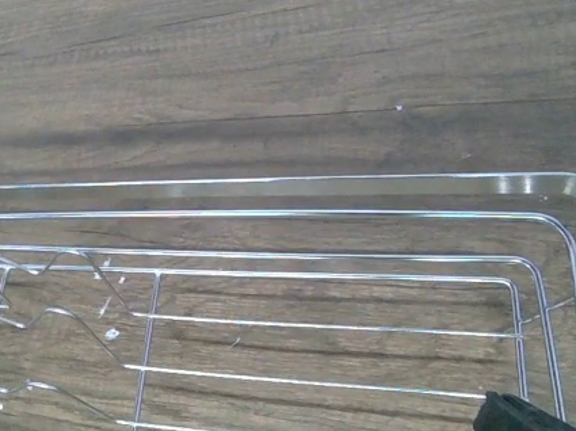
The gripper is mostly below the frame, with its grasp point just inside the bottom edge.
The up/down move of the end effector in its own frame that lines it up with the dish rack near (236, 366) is 5 inches down.
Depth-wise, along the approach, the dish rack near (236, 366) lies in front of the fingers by 7 inches.
